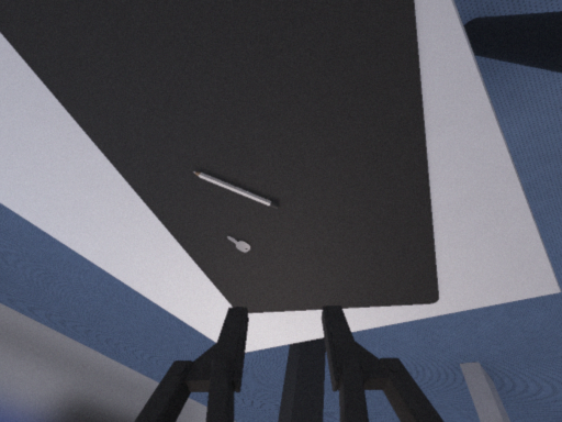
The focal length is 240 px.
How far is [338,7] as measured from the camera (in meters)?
0.21

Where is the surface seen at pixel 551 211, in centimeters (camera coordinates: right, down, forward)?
(114.6, 0.2, 101.2)

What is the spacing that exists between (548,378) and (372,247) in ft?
8.45

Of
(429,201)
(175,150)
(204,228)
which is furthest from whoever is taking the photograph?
(204,228)

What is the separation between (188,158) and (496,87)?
1.02 meters

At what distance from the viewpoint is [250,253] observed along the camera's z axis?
1.419 ft

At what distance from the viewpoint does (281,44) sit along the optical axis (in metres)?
0.23

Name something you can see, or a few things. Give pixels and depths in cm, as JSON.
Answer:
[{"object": "key", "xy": [240, 244], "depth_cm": 41.8}, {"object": "pencil", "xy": [237, 189], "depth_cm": 34.4}]

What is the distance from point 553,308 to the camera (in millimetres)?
1335

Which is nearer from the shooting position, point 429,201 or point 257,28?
point 257,28

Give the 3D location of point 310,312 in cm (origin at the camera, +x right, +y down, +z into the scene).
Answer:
(6.3, 21.9, 51.5)

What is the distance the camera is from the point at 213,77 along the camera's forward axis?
26.5 centimetres

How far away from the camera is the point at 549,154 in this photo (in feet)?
2.90

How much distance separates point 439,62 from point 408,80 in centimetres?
2.7

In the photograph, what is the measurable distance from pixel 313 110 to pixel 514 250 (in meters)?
0.33

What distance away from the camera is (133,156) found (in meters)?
0.35

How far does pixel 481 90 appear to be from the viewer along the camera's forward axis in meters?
0.23

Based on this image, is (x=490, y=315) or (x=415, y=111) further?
(x=490, y=315)
